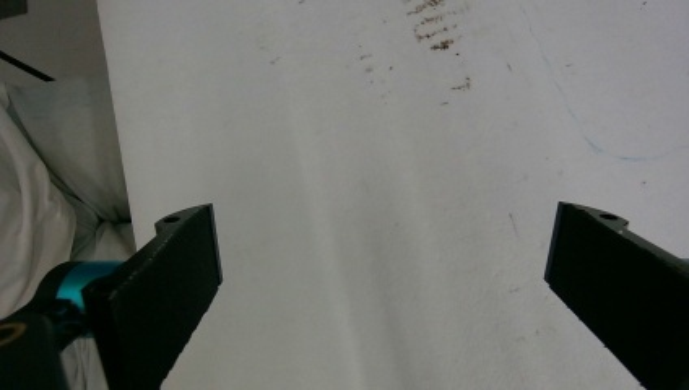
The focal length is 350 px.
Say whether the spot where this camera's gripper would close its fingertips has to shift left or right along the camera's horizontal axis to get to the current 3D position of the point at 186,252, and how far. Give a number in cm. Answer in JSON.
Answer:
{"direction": "left", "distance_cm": 4.4}

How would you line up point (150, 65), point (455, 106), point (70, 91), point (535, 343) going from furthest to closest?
1. point (70, 91)
2. point (150, 65)
3. point (455, 106)
4. point (535, 343)

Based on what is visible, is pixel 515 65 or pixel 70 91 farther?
pixel 70 91

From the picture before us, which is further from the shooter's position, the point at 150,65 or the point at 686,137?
the point at 150,65

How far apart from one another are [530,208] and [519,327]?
7.2cm

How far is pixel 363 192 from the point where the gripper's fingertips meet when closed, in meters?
0.117

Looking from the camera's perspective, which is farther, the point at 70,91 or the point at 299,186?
the point at 70,91

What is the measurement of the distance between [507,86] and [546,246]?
4.22 inches

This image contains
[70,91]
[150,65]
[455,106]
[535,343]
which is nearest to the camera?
[535,343]

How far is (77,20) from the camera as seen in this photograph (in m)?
1.027

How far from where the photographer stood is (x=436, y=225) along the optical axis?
222 millimetres

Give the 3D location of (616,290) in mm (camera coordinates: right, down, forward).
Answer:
(59, 21, 76)

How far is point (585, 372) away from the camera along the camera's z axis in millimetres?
200

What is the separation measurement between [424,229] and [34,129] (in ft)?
1.382

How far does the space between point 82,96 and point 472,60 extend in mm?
403

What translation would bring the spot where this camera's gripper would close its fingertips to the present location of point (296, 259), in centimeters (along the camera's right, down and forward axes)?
(-3.9, 3.5, 11.2)

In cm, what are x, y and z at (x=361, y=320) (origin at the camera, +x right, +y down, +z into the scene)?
(1.1, 7.7, 21.4)

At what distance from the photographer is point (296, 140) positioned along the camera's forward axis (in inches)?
9.45

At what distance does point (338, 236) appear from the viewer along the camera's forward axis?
0.225 metres

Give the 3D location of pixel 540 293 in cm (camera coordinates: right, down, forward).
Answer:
(11.7, 5.9, 21.0)

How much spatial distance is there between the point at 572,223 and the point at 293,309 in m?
0.169

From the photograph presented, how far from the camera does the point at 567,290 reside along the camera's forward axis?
3.65 inches

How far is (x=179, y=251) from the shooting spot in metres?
0.075

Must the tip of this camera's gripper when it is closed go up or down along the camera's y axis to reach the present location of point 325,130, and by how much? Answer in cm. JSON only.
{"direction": "up", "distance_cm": 5.0}

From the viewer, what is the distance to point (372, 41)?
25.0 centimetres

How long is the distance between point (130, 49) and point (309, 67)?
13.8 cm

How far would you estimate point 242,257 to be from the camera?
227mm
